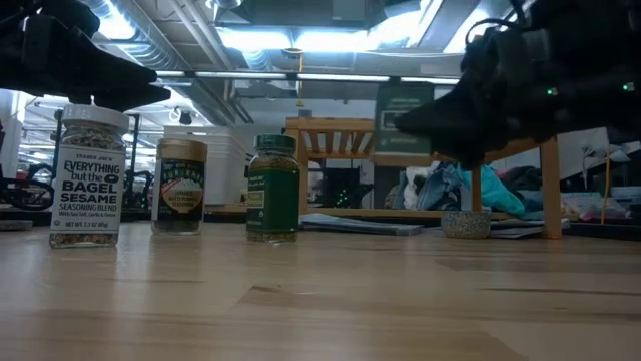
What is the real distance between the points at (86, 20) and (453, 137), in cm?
44.1
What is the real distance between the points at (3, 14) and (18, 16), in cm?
1.6
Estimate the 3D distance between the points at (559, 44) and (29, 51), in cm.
48.3
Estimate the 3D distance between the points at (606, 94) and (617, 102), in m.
0.01
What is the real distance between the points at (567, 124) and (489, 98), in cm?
8.4
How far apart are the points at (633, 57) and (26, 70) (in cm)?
54.9
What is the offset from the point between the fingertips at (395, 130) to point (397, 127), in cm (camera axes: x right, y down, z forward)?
-0.2, 0.0, -1.8
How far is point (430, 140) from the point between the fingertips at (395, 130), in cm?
4.0
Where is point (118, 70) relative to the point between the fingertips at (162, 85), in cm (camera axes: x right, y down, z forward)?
-2.0, 0.0, -5.6
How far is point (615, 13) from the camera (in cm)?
28.5
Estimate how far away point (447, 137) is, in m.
0.34
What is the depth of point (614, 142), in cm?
31.2
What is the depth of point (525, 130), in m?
0.30
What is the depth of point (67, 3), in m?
0.36
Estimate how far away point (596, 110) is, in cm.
28.6
